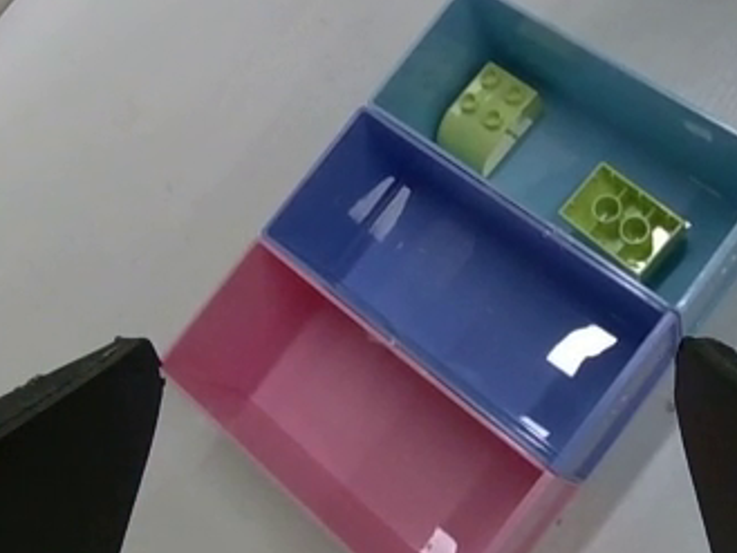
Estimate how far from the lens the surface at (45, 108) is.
558 mm from the camera.
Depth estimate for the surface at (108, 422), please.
136 mm.
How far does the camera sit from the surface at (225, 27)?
It's 525 mm away.
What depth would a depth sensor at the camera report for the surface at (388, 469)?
It's about 412 mm away.
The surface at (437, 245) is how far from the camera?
Looks like 433 mm.
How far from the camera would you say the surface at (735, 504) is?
Its depth is about 118 mm.
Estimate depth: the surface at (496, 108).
The surface at (496, 108) sits about 420 mm away.
